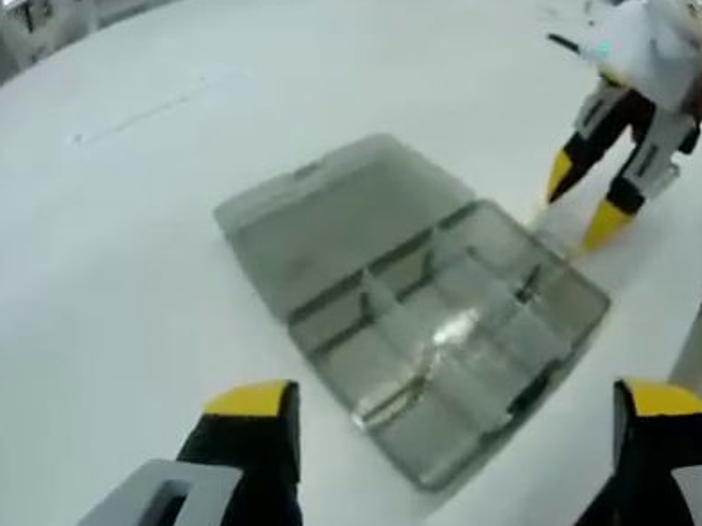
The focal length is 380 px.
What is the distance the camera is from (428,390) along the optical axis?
22.3 centimetres

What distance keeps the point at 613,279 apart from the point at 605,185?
127 mm

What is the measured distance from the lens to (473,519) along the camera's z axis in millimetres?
175

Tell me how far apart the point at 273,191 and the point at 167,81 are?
13.43 inches

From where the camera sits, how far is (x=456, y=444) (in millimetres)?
202

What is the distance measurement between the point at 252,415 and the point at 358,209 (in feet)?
0.724

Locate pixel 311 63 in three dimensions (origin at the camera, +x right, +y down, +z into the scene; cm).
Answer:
(-6.7, -26.7, 47.4)

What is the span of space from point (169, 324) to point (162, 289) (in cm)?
3.1

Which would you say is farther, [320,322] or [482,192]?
[482,192]

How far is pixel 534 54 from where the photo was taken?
518 millimetres

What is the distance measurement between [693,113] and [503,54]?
0.432 metres

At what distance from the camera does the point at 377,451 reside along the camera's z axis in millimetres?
204

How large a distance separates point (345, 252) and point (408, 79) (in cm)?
29.4

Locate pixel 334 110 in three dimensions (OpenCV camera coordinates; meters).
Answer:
(-0.024, -0.166, 0.401)

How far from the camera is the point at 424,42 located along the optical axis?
524 millimetres

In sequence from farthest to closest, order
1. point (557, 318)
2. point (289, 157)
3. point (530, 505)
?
1. point (289, 157)
2. point (557, 318)
3. point (530, 505)

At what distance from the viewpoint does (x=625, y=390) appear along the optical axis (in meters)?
0.086

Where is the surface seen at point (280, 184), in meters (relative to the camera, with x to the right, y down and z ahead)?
(-0.057, -0.060, 0.295)

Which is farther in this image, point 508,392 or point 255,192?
point 255,192

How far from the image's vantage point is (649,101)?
201 millimetres

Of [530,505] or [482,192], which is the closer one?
[530,505]

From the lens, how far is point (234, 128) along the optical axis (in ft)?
1.271

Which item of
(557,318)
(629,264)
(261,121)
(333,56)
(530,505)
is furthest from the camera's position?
(333,56)
